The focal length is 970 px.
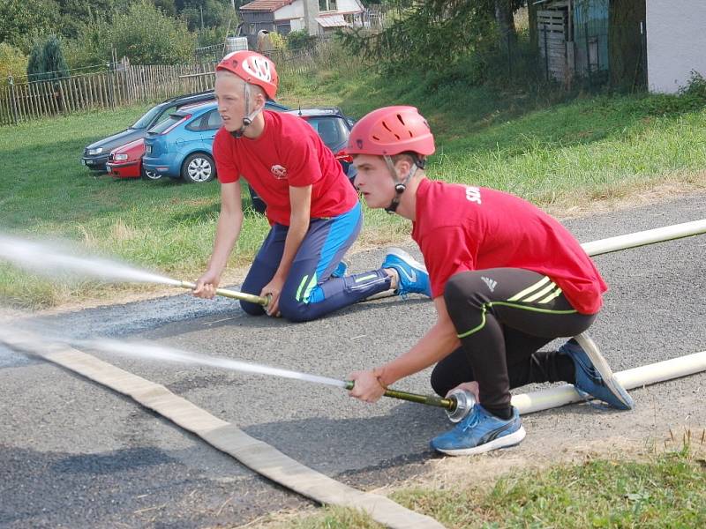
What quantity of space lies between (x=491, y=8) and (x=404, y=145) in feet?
72.7

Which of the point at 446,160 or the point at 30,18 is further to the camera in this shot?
the point at 30,18

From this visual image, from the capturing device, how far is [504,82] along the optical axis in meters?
28.1

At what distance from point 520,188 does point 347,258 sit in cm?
305

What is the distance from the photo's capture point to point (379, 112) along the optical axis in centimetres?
427

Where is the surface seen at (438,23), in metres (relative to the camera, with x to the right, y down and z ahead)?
(2.15, -6.09, 24.58)

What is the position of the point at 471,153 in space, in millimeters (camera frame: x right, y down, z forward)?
(2353, -2195, 19312)

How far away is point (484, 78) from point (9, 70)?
78.2 feet

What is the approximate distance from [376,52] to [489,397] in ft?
73.5

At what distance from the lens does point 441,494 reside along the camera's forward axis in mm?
3928

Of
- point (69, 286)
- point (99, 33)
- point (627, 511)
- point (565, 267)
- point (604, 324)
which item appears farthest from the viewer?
point (99, 33)

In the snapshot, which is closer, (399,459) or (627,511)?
(627,511)

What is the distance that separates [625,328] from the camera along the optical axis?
20.5 feet

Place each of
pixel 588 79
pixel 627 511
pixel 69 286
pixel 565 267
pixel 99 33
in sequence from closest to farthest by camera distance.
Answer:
pixel 627 511 < pixel 565 267 < pixel 69 286 < pixel 588 79 < pixel 99 33

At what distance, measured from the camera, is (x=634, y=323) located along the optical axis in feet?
20.8

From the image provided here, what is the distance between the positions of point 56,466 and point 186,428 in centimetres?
67

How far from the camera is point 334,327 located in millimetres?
6734

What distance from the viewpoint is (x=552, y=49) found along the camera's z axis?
1068 inches

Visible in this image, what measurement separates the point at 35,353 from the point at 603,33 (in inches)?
851

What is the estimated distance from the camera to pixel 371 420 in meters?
4.99

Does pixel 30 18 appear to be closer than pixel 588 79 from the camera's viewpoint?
No

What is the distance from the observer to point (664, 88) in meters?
21.2

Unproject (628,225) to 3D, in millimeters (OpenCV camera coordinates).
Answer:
(2556, -364, 9031)
